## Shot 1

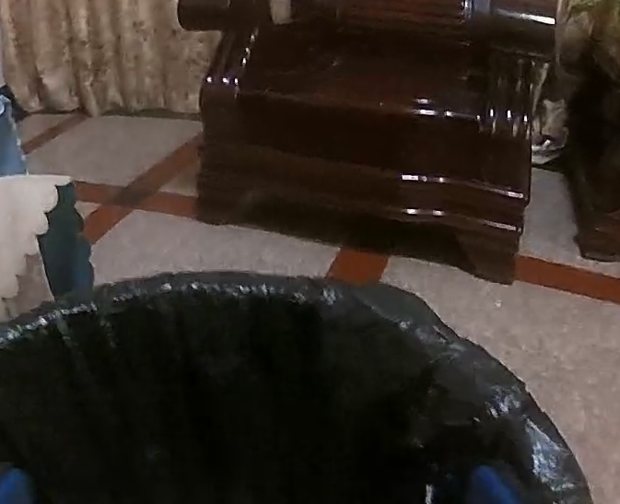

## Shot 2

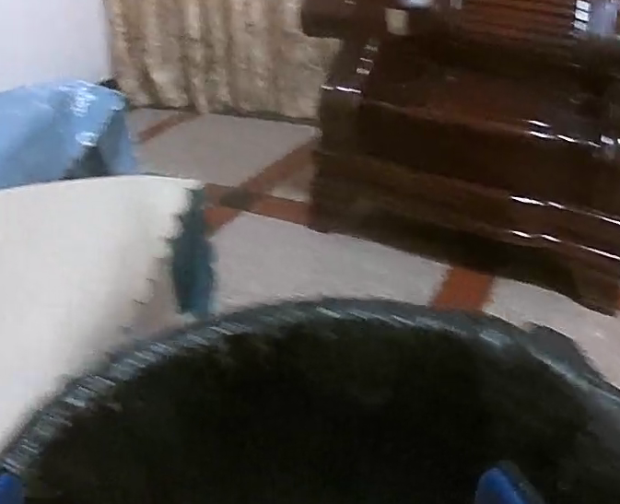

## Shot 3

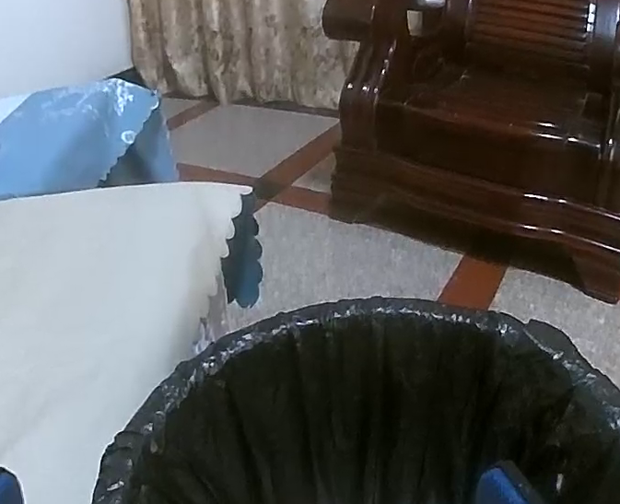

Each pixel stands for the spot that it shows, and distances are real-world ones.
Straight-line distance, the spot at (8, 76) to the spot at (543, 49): 2.02 meters.
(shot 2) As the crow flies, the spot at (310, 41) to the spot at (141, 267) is 1.88 meters.
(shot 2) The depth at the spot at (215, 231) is 1.51 meters.
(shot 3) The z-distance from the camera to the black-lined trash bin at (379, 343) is 0.41 meters.
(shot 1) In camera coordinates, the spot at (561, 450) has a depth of 0.21 meters.
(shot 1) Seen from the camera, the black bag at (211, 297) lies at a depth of 0.31 meters.
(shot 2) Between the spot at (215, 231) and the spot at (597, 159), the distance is 0.97 meters.
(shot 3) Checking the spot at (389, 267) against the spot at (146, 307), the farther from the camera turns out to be the spot at (389, 267).
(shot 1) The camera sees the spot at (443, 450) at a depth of 0.25 meters.
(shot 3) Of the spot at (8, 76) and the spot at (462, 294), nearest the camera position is the spot at (462, 294).
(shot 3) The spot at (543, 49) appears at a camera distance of 1.56 meters.
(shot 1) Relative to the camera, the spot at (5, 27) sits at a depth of 2.26 meters.
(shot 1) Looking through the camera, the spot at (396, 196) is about 1.24 meters away.
